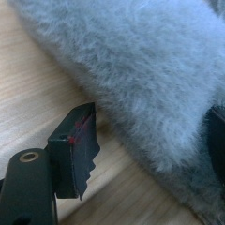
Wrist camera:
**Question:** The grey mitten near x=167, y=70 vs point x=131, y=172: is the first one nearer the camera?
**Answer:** yes

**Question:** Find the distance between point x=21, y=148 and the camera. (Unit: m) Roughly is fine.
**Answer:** 0.10 m

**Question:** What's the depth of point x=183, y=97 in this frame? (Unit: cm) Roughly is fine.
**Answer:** 9 cm

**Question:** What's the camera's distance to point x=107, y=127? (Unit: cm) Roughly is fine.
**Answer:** 11 cm

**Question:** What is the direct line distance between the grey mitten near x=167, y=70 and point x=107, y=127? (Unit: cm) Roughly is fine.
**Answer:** 4 cm

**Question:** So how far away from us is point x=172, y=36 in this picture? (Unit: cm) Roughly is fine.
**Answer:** 8 cm

